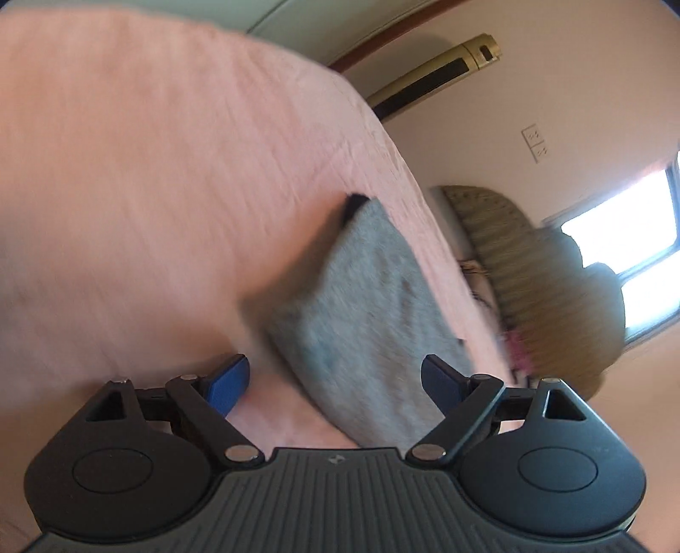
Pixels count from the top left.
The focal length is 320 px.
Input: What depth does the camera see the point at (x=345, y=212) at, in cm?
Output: 31.1
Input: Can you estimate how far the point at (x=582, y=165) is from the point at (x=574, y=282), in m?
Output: 0.623
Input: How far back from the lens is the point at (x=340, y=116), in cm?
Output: 44.3
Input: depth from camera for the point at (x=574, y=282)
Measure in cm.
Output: 135.8
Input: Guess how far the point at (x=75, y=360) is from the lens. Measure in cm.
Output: 8.4
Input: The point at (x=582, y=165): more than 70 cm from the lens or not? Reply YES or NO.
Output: YES
